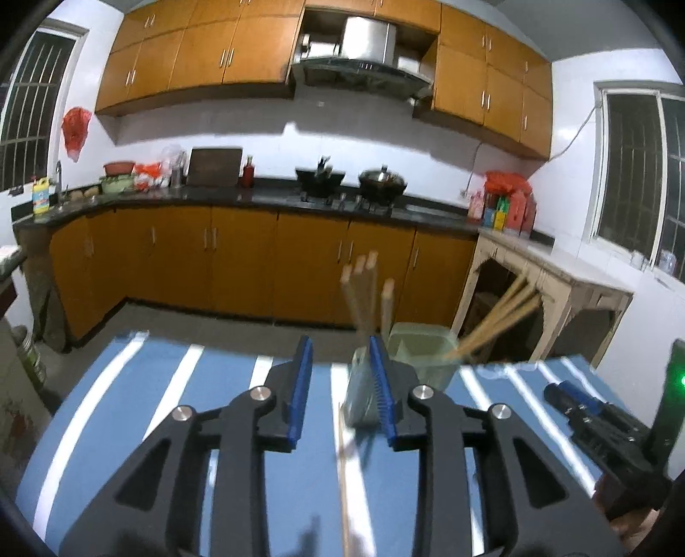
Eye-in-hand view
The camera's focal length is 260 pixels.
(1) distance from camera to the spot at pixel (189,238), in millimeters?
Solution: Approximately 1316 millimeters
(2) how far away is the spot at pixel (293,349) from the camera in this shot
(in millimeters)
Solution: Approximately 1424 millimeters
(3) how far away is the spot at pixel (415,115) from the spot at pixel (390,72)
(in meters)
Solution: Approximately 0.533 meters
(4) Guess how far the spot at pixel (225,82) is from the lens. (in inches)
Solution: Approximately 45.1 inches
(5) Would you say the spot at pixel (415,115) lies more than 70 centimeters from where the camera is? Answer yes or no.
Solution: Yes
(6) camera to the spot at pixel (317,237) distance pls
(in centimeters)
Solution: Approximately 139.0 centimeters
